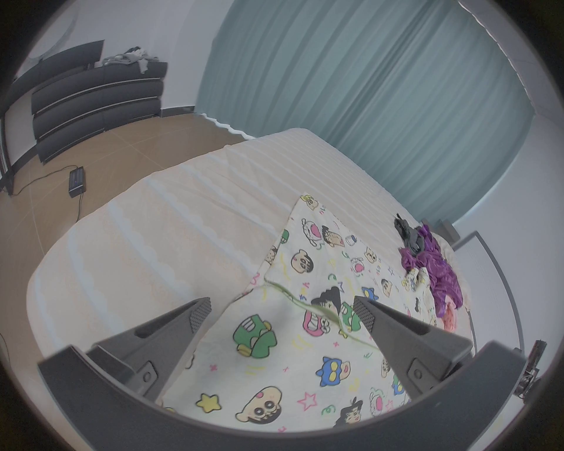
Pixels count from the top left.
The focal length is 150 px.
Q: Which is nearer to the camera, would you say: the spot at (253,342) or the spot at (353,243)?
A: spot at (253,342)
Q: Which is nearer to the camera, would you say: the spot at (201,292) or the spot at (230,133)?
A: spot at (201,292)
Q: Which is nearer to the camera, would you say: the spot at (255,152) or the spot at (209,194)?
A: spot at (209,194)
Q: how far the spot at (201,292) from the spot at (353,243)
[cm]
A: 31.9
Q: distance from camera to the spot at (343,109) in cm?
A: 106.2
Q: The spot at (343,109) and the spot at (230,133): distance in cm?
A: 117.7
